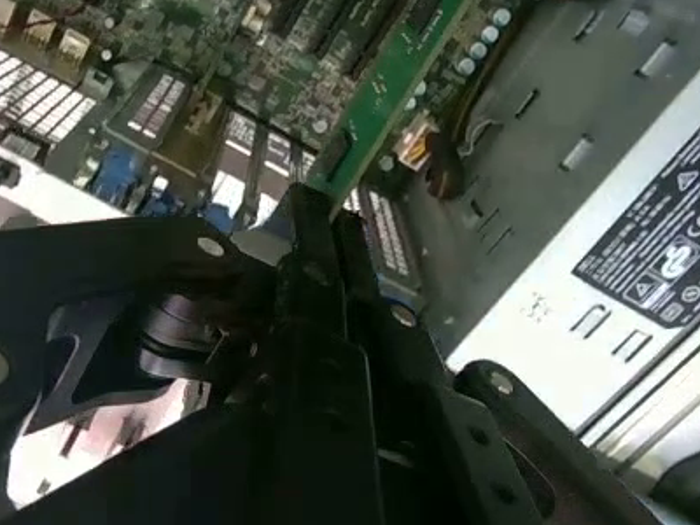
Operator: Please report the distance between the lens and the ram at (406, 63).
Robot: approx. 166 millimeters
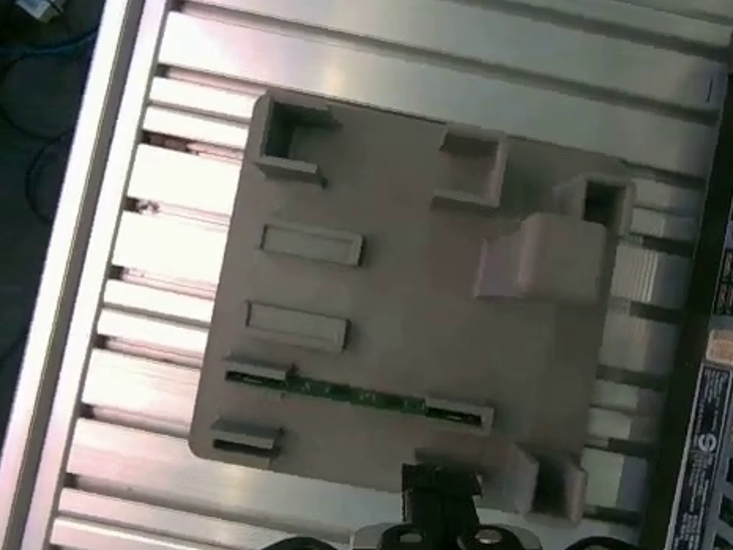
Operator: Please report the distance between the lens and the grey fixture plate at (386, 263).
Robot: approx. 348 millimeters
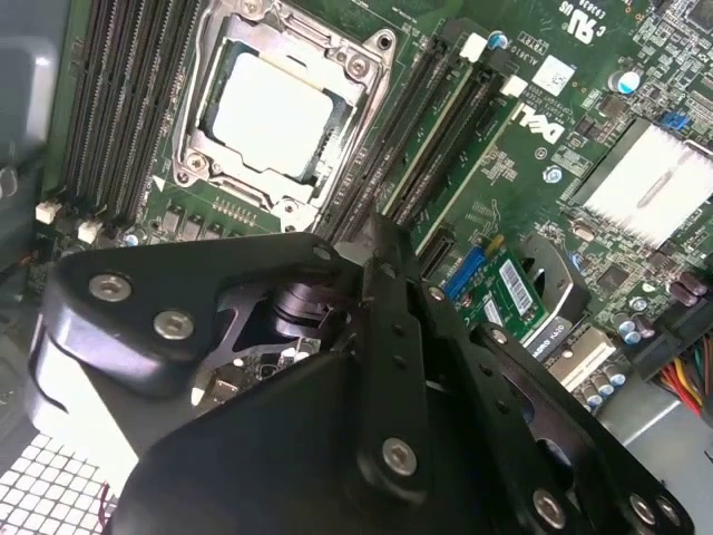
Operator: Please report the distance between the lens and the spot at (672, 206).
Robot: approx. 189 millimeters
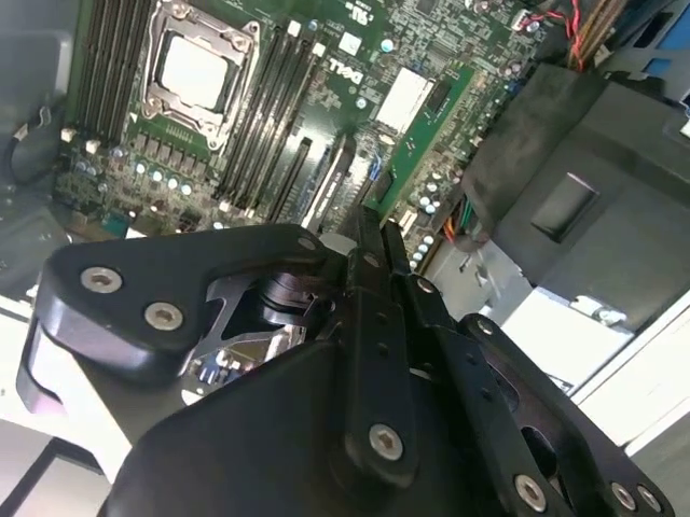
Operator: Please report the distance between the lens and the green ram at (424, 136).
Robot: approx. 163 millimeters
